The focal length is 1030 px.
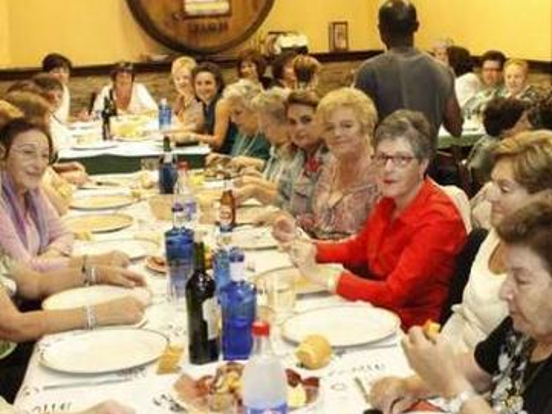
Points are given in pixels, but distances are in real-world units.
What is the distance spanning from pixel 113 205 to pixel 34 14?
5587 millimetres

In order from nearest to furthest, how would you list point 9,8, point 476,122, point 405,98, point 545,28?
point 405,98, point 476,122, point 545,28, point 9,8

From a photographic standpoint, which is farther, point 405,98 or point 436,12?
point 436,12

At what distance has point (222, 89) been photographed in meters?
7.75

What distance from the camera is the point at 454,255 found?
3.04 meters

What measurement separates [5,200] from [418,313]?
5.46 ft

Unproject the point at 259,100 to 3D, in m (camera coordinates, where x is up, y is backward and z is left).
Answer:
(0.52, -5.13, 0.08)

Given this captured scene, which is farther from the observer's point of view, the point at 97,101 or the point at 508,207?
the point at 97,101

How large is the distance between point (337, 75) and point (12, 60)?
3.26 metres

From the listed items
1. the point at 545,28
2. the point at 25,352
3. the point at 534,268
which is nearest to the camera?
the point at 534,268

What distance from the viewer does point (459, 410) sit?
1788 mm

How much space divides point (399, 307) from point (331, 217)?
1.01 meters

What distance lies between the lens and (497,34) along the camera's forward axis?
916 centimetres

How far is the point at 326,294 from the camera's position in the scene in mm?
3100

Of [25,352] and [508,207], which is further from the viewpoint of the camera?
[25,352]

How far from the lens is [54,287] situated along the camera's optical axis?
137 inches

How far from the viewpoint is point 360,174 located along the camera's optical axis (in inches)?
155

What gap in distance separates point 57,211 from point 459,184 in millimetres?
1985

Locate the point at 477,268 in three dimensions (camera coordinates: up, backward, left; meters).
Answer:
(-0.16, -2.71, -0.54)

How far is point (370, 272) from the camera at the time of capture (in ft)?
11.2

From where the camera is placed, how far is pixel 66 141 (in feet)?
23.6

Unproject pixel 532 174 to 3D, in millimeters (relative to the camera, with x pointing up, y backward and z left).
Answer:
(83, -2579, -656)

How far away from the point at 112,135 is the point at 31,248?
3788mm
